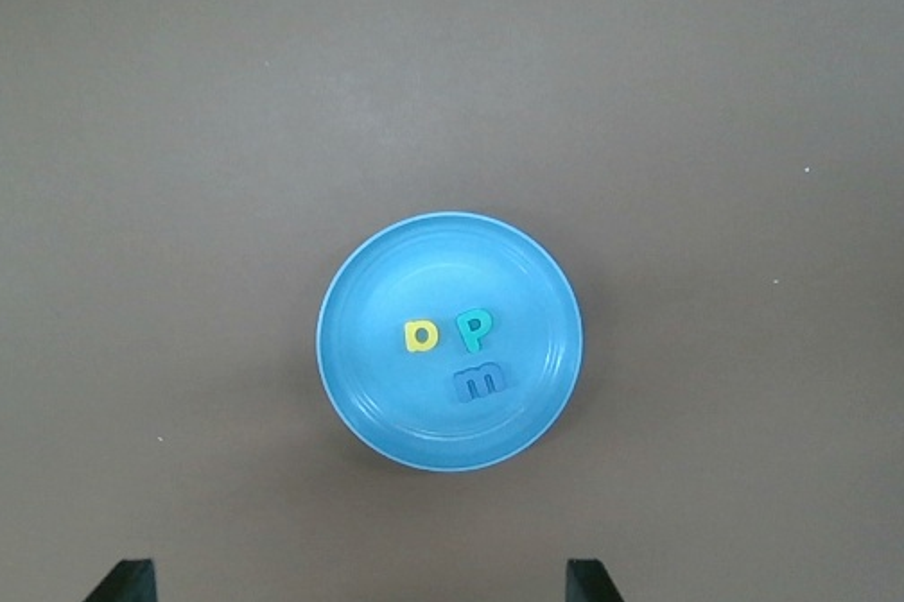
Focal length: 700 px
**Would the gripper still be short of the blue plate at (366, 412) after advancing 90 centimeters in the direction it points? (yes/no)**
no

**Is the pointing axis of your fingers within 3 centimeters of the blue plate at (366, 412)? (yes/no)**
no

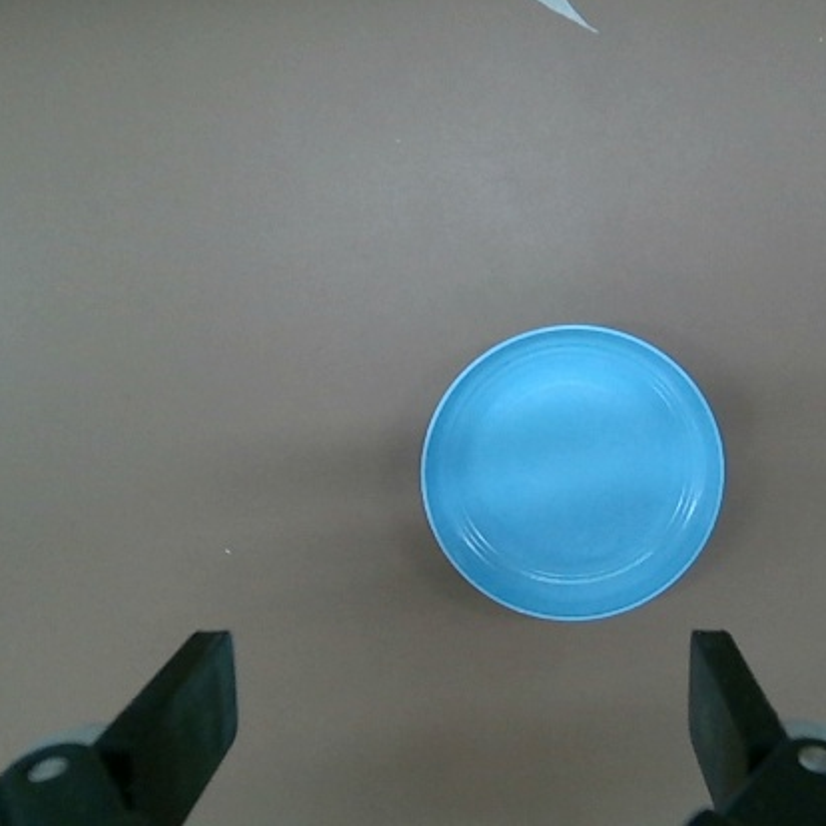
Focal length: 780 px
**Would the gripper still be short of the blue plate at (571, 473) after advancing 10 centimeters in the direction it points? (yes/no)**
yes

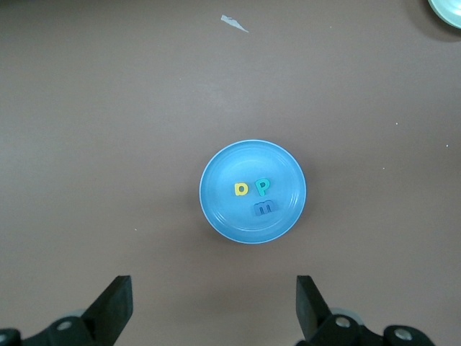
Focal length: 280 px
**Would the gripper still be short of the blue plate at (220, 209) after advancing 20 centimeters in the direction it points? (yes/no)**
yes

